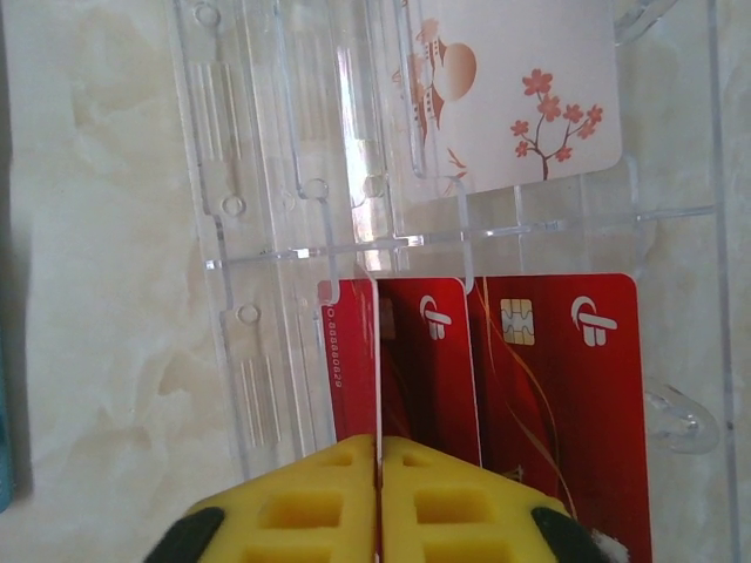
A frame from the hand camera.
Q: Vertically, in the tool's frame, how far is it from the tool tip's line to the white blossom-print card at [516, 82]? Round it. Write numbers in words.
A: Up: seven centimetres.
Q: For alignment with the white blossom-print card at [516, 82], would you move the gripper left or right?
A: Right.
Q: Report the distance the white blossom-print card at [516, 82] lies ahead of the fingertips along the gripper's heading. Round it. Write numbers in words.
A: Four centimetres.
